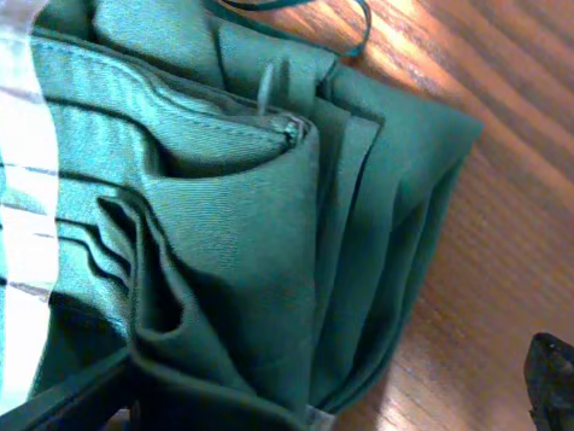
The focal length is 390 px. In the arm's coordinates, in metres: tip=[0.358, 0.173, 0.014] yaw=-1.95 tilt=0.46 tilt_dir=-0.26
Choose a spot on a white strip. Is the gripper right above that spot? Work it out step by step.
White strip: at (29, 263)
Going straight down, the gripper lands at: (335, 339)
Error right in the picture ≈ -0.080 m
Error up in the picture ≈ 0.022 m
Picture right, in the arm's axes = (cos(yaw), sin(yaw)) = (cos(-1.95), sin(-1.95)) = (-0.370, -0.929)
Picture up, in the arm's axes = (-sin(yaw), cos(yaw)) = (0.929, -0.370)
Move = error right · picture right + error up · picture up = -0.080 · (-0.370, -0.929) + 0.022 · (0.929, -0.370) = (0.050, 0.066) m
New position = tip + move = (0.358, 0.173) + (0.050, 0.066) = (0.408, 0.239) m
Distance to move = √(0.050² + 0.066²) = 0.083 m
Lined up (within 0.02 m)? 0.083 ≥ 0.02, so no
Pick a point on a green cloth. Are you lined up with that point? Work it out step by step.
Green cloth: at (250, 222)
Going straight down, the gripper lands at: (335, 339)
Error right in the picture ≈ -0.016 m
Error up in the picture ≈ 0.033 m
Picture right, in the arm's axes = (cos(yaw), sin(yaw)) = (cos(-1.95), sin(-1.95)) = (-0.370, -0.929)
Picture up, in the arm's axes = (-sin(yaw), cos(yaw)) = (0.929, -0.370)
Move = error right · picture right + error up · picture up = -0.016 · (-0.370, -0.929) + 0.033 · (0.929, -0.370) = (0.037, 0.003) m
New position = tip + move = (0.358, 0.173) + (0.037, 0.003) = (0.395, 0.176) m
Distance to move = √(0.037² + 0.003²) = 0.037 m
Lined up (within 0.02 m)? 0.037 ≥ 0.02, so no
